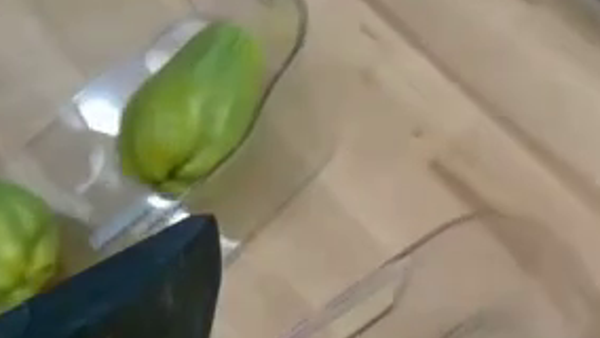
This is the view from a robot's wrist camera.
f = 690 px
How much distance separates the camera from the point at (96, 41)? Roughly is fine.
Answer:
46 cm
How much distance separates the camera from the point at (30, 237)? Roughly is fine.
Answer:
36 cm
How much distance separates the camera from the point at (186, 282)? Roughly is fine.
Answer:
10 cm
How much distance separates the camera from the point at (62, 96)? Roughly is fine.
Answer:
45 cm
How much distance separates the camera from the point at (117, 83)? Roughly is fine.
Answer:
44 cm
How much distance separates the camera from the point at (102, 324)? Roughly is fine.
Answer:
8 cm
